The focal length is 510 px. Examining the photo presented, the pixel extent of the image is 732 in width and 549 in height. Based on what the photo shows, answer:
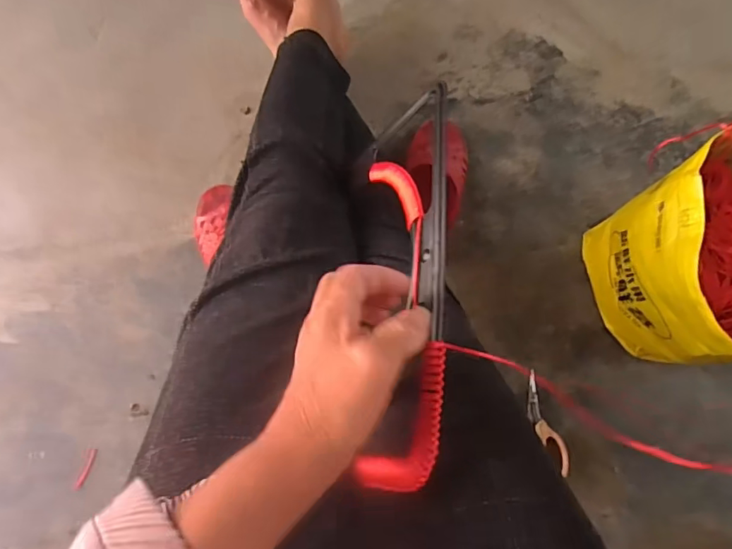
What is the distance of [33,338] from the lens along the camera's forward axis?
0.758 m

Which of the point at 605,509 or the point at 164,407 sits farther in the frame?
the point at 605,509

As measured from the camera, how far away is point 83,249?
0.804 metres

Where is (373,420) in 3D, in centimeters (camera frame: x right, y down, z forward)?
(0.4, 8.0, 27.7)

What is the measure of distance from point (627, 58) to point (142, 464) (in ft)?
2.942

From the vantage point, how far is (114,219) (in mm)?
809

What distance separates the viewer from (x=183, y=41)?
86.5 cm

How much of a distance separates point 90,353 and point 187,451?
1.695ft

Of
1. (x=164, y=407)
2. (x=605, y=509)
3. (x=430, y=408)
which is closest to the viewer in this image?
(x=430, y=408)

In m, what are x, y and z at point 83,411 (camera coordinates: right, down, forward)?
(-0.424, 0.206, 0.759)

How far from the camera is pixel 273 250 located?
45.2cm

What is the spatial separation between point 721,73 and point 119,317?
102.8 centimetres

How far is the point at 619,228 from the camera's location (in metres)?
0.661

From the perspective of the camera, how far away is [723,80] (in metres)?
0.806

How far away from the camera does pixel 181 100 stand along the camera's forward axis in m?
0.854

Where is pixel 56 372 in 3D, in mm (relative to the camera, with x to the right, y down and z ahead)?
(-464, 147, 758)

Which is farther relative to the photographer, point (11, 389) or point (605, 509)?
point (11, 389)

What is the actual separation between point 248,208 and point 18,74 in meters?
0.666

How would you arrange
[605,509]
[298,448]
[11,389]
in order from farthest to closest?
[11,389] → [605,509] → [298,448]

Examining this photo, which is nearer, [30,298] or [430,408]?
[430,408]

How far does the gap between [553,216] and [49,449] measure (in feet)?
2.711

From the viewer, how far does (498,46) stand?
843 mm

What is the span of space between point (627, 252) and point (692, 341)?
12.7 cm
